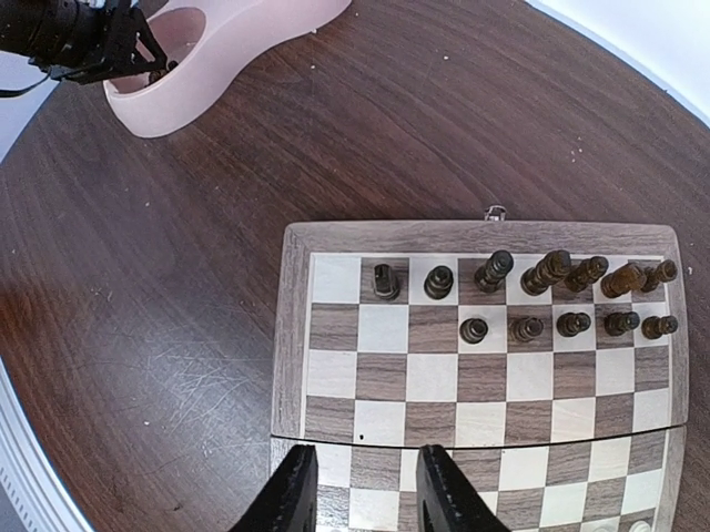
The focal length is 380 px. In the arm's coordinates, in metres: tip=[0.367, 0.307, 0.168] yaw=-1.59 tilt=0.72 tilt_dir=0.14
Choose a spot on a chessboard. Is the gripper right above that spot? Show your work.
Chessboard: at (378, 377)
Going straight down, the gripper lands at: (396, 414)
Offset right in the image ≈ -0.010 m
Offset up in the image ≈ 0.023 m
Image right, in the arm's axes = (cos(yaw), sin(yaw)) = (cos(-1.59), sin(-1.59)) = (-0.019, -1.000)
Image up, in the arm's axes = (-sin(yaw), cos(yaw)) = (1.000, -0.019)
Move = offset right * image right + offset up * image up = -0.010 * (-0.019, -1.000) + 0.023 * (1.000, -0.019) = (0.023, 0.010) m
New position = tip + move = (0.367, 0.307) + (0.023, 0.010) = (0.390, 0.317) m
Distance to move = sqrt(0.023^2 + 0.010^2) = 0.025 m
Lined up (within 0.02 m)? 0.025 >= 0.02, so no
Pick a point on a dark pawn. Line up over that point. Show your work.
Dark pawn: at (489, 277)
Going straight down, the gripper lands at: (396, 414)
Offset right in the image ≈ 0.055 m
Offset up in the image ≈ 0.074 m
Image right, in the arm's axes = (cos(yaw), sin(yaw)) = (cos(-1.59), sin(-1.59)) = (-0.019, -1.000)
Image up, in the arm's axes = (-sin(yaw), cos(yaw)) = (1.000, -0.019)
Move = offset right * image right + offset up * image up = 0.055 * (-0.019, -1.000) + 0.074 * (1.000, -0.019) = (0.073, -0.056) m
New position = tip + move = (0.367, 0.307) + (0.073, -0.056) = (0.440, 0.251) m
Distance to move = sqrt(0.073^2 + (-0.056)^2) = 0.092 m
Lined up before moving (within 0.02 m)? 0.092 >= 0.02, so no
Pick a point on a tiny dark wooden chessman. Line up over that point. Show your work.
Tiny dark wooden chessman: at (590, 270)
Going straight down, the gripper lands at: (396, 414)
Offset right in the image ≈ 0.115 m
Offset up in the image ≈ 0.072 m
Image right, in the arm's axes = (cos(yaw), sin(yaw)) = (cos(-1.59), sin(-1.59)) = (-0.019, -1.000)
Image up, in the arm's axes = (-sin(yaw), cos(yaw)) = (1.000, -0.019)
Move = offset right * image right + offset up * image up = 0.115 * (-0.019, -1.000) + 0.072 * (1.000, -0.019) = (0.070, -0.116) m
New position = tip + move = (0.367, 0.307) + (0.070, -0.116) = (0.437, 0.191) m
Distance to move = sqrt(0.070^2 + (-0.116)^2) = 0.135 m
Lined up before moving (within 0.02 m)? 0.135 >= 0.02, so no
